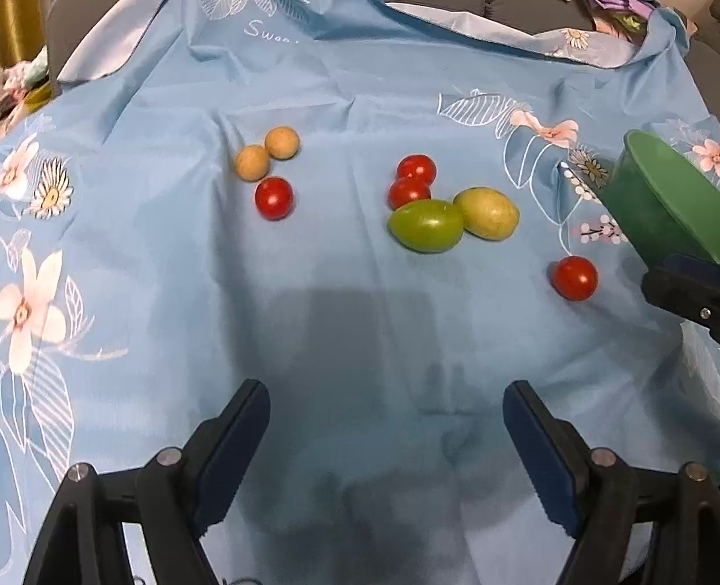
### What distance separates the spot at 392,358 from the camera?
Maybe 0.182 metres.

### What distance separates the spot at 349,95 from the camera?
Maybe 0.270 metres.

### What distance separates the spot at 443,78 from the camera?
Maybe 0.378 metres.

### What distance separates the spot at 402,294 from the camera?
Maybe 0.205 metres.

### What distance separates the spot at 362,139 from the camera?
Maybe 0.280 metres.

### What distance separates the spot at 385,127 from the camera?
Maybe 0.283 metres.

